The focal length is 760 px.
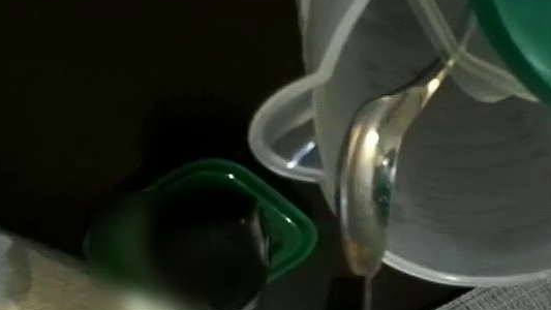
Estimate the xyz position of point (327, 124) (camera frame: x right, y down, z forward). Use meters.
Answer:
(0.013, -0.007, 0.183)

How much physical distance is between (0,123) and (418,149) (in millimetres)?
164

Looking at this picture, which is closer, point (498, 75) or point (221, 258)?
point (498, 75)

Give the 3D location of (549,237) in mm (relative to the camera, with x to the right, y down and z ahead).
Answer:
(88, 26, 233)

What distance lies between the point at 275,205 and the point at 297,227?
0.067 feet

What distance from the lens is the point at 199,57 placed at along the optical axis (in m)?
0.300

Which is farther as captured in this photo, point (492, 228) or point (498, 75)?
point (492, 228)

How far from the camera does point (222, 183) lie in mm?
338

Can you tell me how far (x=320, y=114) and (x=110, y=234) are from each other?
0.195 metres

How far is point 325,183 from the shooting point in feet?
0.603

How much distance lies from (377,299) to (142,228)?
155 millimetres

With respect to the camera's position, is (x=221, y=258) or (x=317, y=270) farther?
(x=317, y=270)

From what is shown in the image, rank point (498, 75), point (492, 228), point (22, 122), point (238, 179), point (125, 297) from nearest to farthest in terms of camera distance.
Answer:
point (498, 75) → point (492, 228) → point (22, 122) → point (238, 179) → point (125, 297)

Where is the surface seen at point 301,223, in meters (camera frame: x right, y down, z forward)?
(0.013, 0.033, 0.365)

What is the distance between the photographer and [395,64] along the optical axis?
21.1 centimetres

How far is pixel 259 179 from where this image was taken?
1.122 feet

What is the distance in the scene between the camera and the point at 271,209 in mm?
356

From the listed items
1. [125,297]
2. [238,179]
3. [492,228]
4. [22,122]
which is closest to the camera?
[492,228]

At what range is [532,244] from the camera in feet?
0.764

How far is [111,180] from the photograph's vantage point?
33.8 centimetres

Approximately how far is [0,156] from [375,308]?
218 mm

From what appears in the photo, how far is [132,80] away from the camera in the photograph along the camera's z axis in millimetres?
304

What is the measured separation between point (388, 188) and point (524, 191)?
73 millimetres
